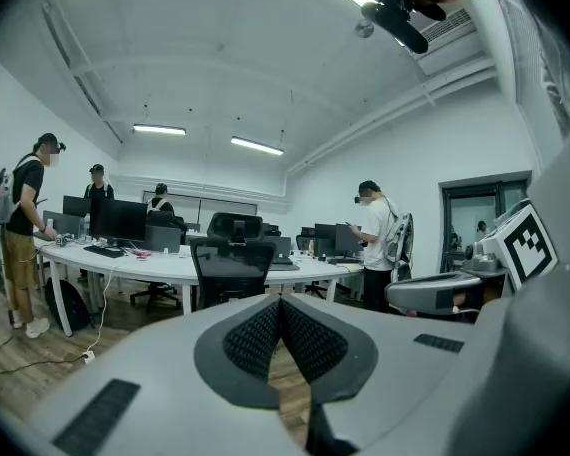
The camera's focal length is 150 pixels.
The surface at column 231, row 96 — depth? Roughly is fine. Reply in plain English.
The camera sees the surface at column 231, row 96 at a depth of 2.2 m.
Determine the additional camera distance of the surface at column 279, row 133 over the surface at column 358, row 129. Roughly is fine. Reply in plain English.
With the surface at column 358, row 129 set to zero depth, the surface at column 279, row 133 sits at 1.1 m.
What's the z-distance of the surface at column 260, row 115 from the camera? Roughly is fine. Reply in plain English.
The estimated depth of the surface at column 260, row 115 from the camera is 2.7 m.
Depth-wise, how much farther is the surface at column 257, row 94 than the surface at column 370, row 289? Roughly is fine. Reply in plain English.
The range offset of the surface at column 257, row 94 beyond the surface at column 370, row 289 is 0.8 m.
Distance of the surface at column 189, row 335 from camera < 0.083 m?
yes
In three-dimensional space, how far apart are the surface at column 370, row 289 and the surface at column 260, row 115? Roughly is fine. Reply in plain English.
Straight-line distance, the surface at column 370, row 289 to the surface at column 260, row 115: 3.6 m.
